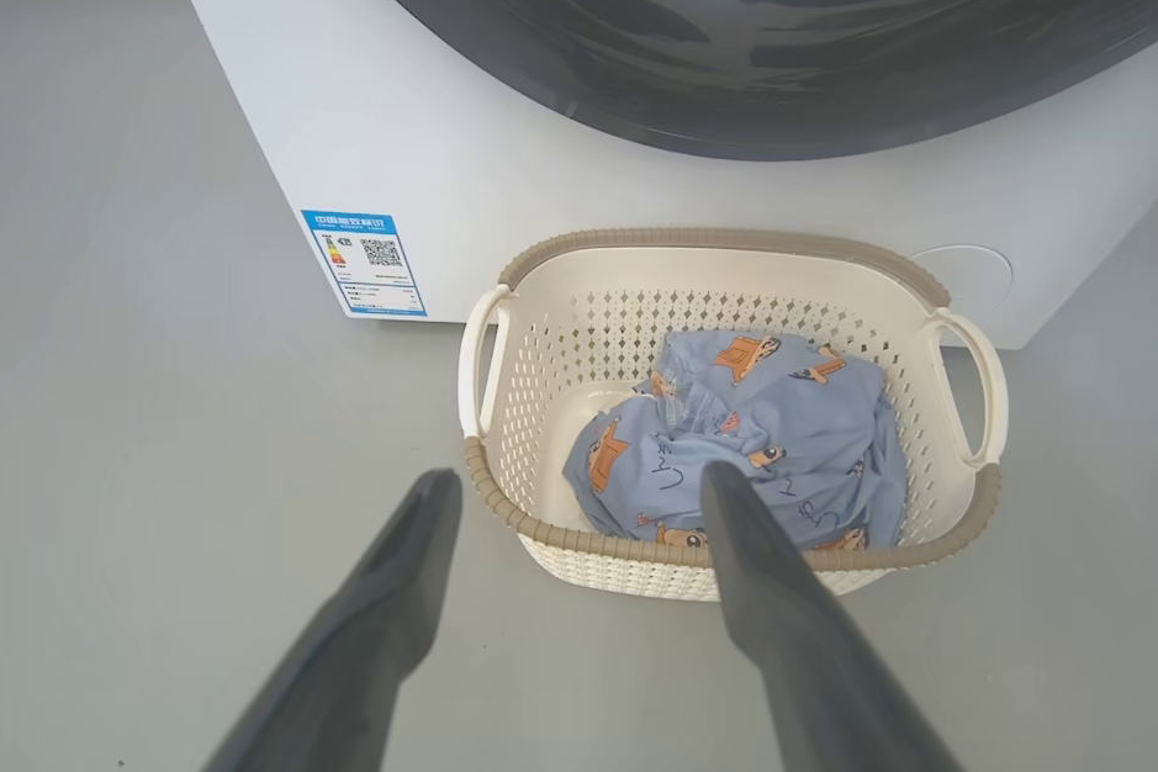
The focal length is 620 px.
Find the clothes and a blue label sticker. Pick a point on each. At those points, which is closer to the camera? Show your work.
Clothes: pixel (772, 439), depth ≈ 34.4 cm
Blue label sticker: pixel (363, 262), depth ≈ 44.8 cm
Compare the depths: 34.4 < 44.8
Closer: clothes
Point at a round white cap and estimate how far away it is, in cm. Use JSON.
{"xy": [967, 271], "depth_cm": 42.0}
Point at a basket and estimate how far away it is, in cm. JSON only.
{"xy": [723, 241], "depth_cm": 39.8}
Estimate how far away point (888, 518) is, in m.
0.356
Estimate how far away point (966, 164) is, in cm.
34.9
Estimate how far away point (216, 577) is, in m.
0.402
